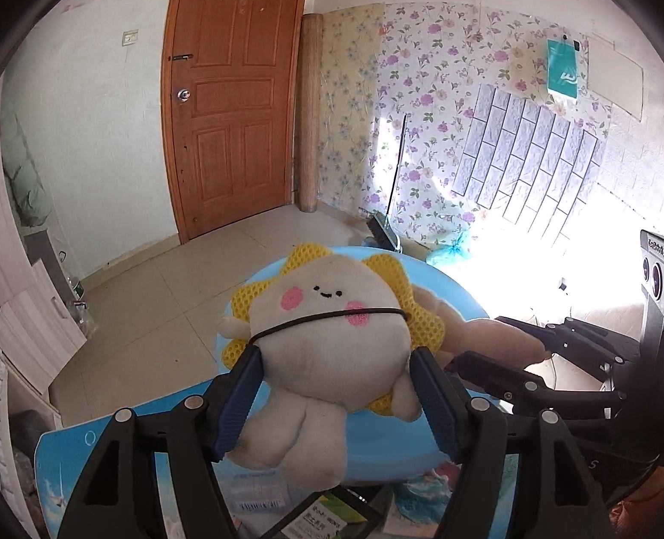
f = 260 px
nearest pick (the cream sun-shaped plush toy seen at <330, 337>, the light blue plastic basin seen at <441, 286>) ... cream sun-shaped plush toy
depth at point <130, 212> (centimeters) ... 109.2
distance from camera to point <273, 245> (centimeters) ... 148.3
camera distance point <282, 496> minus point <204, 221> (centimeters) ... -134.5
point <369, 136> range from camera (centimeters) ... 137.0
